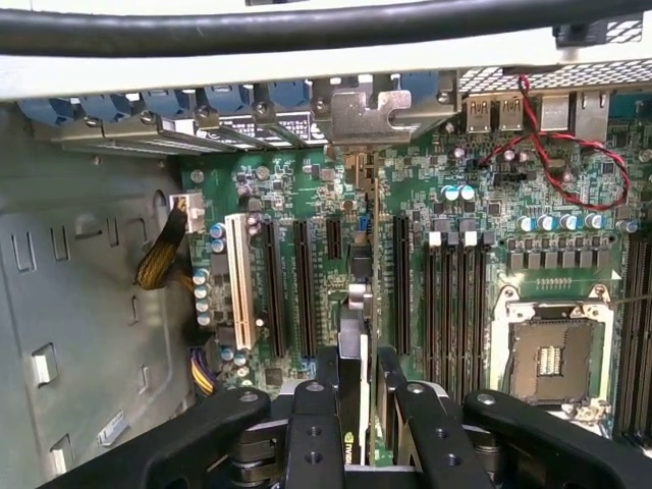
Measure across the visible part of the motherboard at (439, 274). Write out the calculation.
Real size ≈ 27.9 cm
Edge pixels: (195, 274), (643, 274)
Size in the image = 643 − 195 = 448 px
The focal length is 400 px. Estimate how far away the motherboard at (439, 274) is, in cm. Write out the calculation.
Depth = focal length × real size / size in the image = 400 × 27.9 / 448 = 24.9 cm
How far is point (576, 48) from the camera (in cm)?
9.1
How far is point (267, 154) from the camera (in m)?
0.248
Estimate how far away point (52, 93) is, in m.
0.097
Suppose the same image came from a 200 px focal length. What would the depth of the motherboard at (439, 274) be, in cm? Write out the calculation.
Depth = focal length × real size / size in the image = 200 × 27.9 / 448 = 12.5 cm
